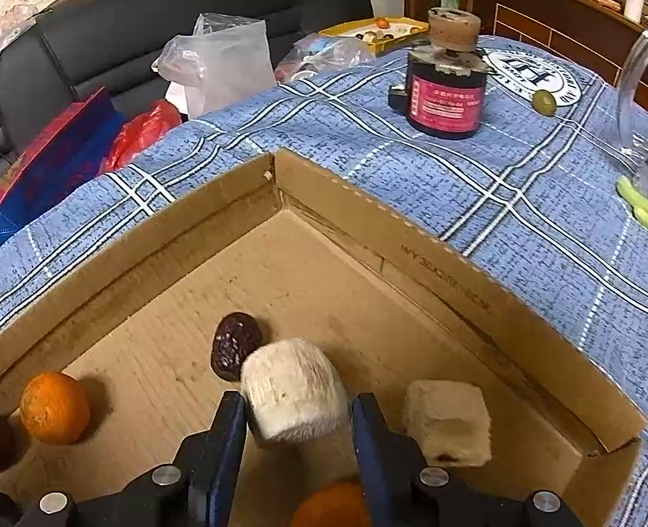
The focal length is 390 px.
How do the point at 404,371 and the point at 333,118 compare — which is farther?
the point at 333,118

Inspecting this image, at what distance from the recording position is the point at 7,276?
179 mm

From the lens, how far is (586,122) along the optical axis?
0.28 metres

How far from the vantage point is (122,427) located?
13.1 centimetres

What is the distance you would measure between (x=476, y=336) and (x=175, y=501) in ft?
0.41

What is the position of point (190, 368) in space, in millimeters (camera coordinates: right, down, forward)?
(-56, 43, 148)

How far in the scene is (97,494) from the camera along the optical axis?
11.1 cm

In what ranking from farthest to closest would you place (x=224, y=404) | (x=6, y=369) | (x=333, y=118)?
(x=333, y=118)
(x=6, y=369)
(x=224, y=404)

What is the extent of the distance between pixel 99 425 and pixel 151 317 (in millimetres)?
57

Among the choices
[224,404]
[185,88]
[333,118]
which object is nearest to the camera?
[224,404]

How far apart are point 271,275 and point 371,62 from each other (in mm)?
255

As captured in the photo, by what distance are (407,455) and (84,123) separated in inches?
26.16

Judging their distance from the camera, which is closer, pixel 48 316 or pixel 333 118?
pixel 48 316

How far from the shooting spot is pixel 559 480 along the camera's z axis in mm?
112

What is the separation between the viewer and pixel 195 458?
0.257 feet

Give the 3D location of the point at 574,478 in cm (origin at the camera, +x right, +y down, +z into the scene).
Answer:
(10.3, 8.1, 11.1)

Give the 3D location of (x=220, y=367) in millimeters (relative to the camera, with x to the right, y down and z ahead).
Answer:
(-39, 39, 137)

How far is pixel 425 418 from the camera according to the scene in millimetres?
107

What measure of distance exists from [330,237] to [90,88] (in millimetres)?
882

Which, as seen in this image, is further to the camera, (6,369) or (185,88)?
(185,88)

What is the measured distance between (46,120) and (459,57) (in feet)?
3.00

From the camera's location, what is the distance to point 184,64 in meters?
0.54

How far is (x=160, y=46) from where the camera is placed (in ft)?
2.55
